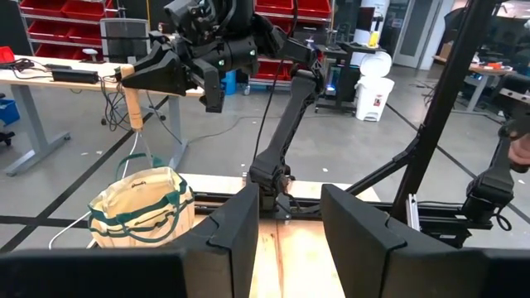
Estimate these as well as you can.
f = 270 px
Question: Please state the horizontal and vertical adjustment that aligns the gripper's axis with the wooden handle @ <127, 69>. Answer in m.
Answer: 0.193 metres left and 0.038 metres up.

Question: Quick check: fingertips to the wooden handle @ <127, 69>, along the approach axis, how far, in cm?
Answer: 26.7 centimetres.

